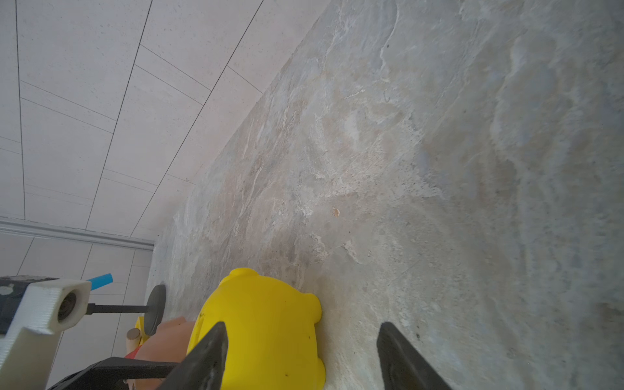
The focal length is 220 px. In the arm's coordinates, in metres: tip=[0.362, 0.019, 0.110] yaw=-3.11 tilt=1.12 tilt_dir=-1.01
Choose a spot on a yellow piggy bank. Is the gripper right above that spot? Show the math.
Yellow piggy bank: at (269, 316)
Spot straight below the gripper: (401, 325)
Error right in the image ~ -0.071 m
Error up in the image ~ 0.005 m
Image right, in the arm's axes = (cos(yaw), sin(yaw)) = (cos(-3.11), sin(-3.11)) = (-1.000, -0.032)
Image up, in the arm's axes = (-sin(yaw), cos(yaw)) = (0.032, -1.000)
Move = error right * image right + error up * image up = -0.071 * (-1.000, -0.032) + 0.005 * (0.032, -1.000) = (0.071, -0.003) m
Target = tip + move = (0.362, 0.019) + (0.071, -0.003) = (0.433, 0.016) m
Distance to move = sqrt(0.071**2 + (-0.003)**2) = 0.071 m
Lined up (within 0.02 m)? 0.071 >= 0.02, so no
